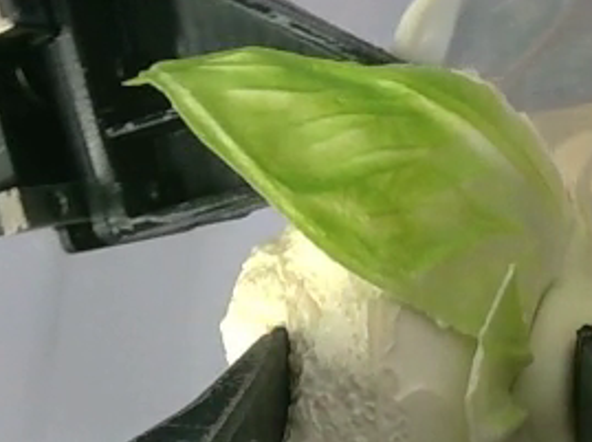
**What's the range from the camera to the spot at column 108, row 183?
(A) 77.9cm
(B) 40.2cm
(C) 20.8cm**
C

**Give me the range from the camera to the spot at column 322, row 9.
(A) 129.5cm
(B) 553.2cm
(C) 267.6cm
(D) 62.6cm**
D

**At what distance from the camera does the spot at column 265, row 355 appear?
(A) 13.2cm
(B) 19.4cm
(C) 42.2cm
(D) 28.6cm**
A

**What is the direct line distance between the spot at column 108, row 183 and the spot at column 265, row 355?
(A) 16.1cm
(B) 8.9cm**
B

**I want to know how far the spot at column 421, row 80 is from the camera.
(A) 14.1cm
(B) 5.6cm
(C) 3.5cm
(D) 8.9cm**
A

